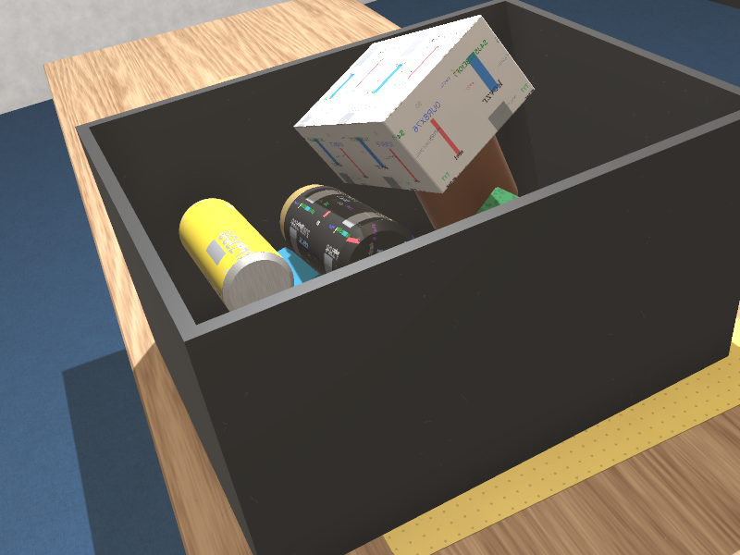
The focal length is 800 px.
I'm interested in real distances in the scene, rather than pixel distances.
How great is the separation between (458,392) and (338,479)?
9.3 cm

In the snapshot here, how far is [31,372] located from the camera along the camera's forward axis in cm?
220.5

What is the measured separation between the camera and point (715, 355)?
633mm

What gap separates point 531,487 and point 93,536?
4.713 ft

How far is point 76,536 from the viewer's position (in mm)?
1742

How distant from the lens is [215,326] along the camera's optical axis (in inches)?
15.64

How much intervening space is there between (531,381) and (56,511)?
157.5cm

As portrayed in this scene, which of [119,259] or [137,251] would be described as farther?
[119,259]

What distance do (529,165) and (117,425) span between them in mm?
1525

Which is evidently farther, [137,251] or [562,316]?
[562,316]

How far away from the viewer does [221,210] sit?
2.072ft

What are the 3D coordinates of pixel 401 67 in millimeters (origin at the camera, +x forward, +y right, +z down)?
(540, 22, -142)

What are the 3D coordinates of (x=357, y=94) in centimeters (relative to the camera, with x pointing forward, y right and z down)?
(56.7, -0.9, -13.0)

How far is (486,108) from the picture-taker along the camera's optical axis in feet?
1.686

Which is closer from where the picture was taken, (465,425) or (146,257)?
(146,257)

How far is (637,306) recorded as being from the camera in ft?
1.807

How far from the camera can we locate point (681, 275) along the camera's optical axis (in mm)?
556
